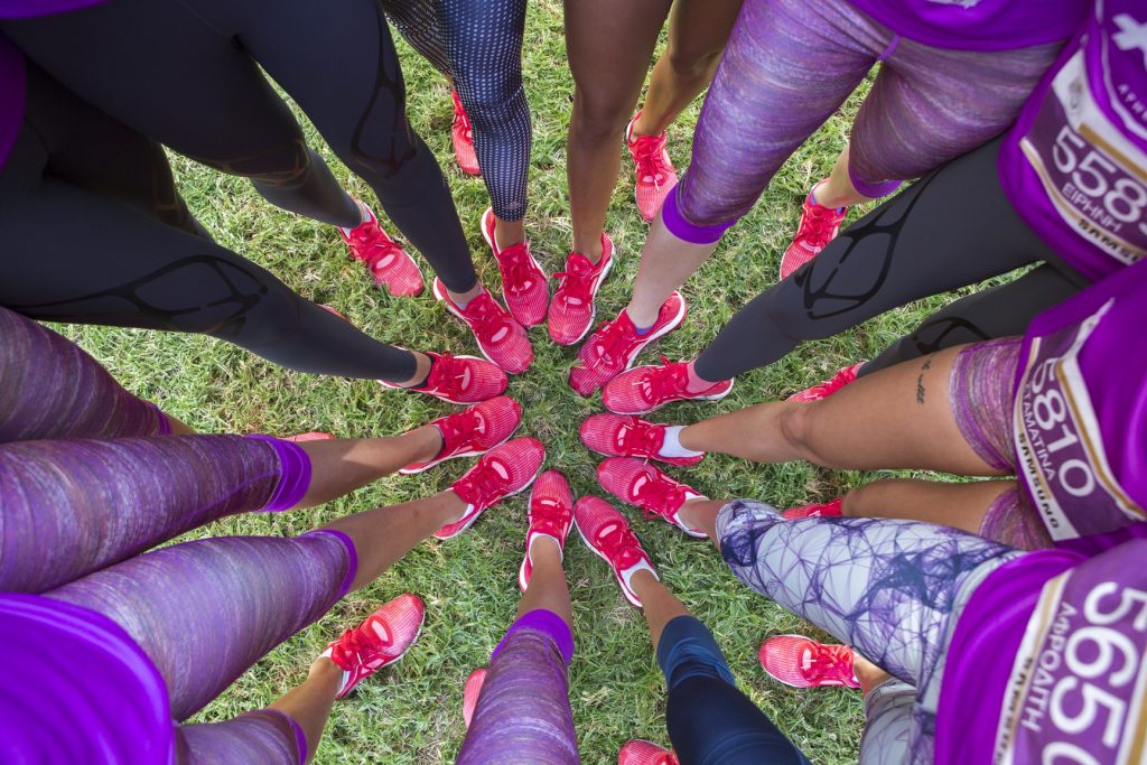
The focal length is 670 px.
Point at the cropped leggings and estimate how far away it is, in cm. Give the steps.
Location: (903, 273)
Edges: (697, 363), (1034, 232)
Span in pixels = √((1034 - 697)² + (363 - 232)²) = 362 px
Real span ≈ 42.8 cm
Depth = focal length × real span / span in pixels = 670 × 42.8 / 362 = 79.2 cm
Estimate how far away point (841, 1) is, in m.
0.643
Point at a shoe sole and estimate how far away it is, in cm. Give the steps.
Location: (675, 400)
Edges: (607, 409), (731, 391)
Span in pixels = √((731 - 607)² + (409 - 391)²) = 125 px
Real span ≈ 24.8 cm
Depth = focal length × real span / span in pixels = 670 × 24.8 / 125 = 132.9 cm
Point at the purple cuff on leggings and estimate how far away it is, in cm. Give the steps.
Location: (542, 625)
Edges: (506, 630), (572, 634)
Span in pixels = √((572 - 506)² + (634 - 630)²) = 66 px
Real span ≈ 9.6 cm
Depth = focal length × real span / span in pixels = 670 × 9.6 / 66 = 97.5 cm
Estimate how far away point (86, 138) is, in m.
0.711
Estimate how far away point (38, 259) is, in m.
0.655
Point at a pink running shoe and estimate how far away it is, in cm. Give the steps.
Location: (656, 388)
Edges: (602, 393), (731, 382)
Span in pixels = √((731 - 602)² + (393 - 382)²) = 129 px
Real span ≈ 25.4 cm
Depth = focal length × real span / span in pixels = 670 × 25.4 / 129 = 131.9 cm
